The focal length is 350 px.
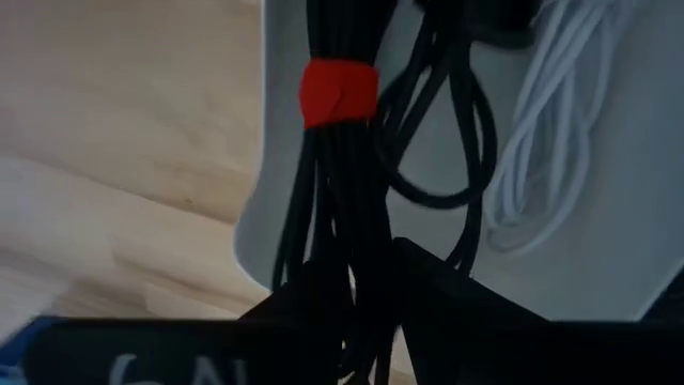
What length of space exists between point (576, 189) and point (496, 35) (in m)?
0.089

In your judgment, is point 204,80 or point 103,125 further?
point 103,125

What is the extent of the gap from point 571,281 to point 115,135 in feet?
0.968

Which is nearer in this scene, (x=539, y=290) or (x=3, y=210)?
(x=539, y=290)

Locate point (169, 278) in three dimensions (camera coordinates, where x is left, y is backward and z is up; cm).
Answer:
(14.4, -28.4, -6.8)

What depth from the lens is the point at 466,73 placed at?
0.139m

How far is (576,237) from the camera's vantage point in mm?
183

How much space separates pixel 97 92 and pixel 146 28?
0.196ft

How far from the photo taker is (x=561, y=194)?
17.4 cm

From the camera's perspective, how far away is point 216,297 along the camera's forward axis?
281mm

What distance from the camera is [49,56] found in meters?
0.208

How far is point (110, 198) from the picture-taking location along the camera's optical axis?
0.256 metres

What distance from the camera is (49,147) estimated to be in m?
0.246

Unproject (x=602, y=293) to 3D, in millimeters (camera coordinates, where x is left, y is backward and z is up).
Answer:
(-147, -195, -56)

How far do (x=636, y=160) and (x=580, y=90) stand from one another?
1.75 inches

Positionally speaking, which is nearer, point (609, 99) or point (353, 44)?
point (353, 44)

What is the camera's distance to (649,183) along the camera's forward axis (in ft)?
0.529
